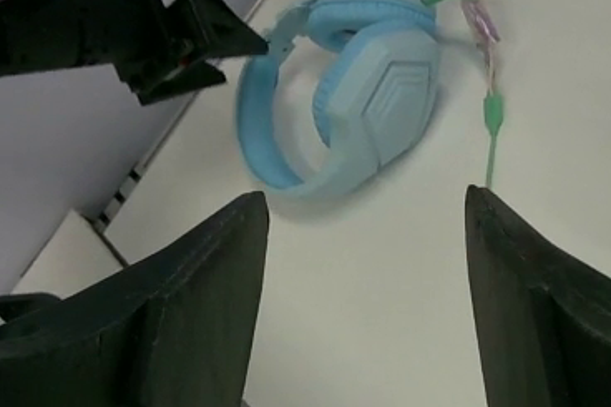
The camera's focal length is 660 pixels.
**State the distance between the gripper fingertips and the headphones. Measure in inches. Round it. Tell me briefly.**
It's 13 in.

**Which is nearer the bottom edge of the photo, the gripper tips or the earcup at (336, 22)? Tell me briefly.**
The gripper tips are closer to the bottom edge than the earcup at (336, 22).

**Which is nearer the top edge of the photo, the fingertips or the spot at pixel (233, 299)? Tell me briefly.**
The fingertips are nearer the top of the photo than the spot at pixel (233, 299).

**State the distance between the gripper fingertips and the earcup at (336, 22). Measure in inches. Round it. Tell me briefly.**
It's 16 in.

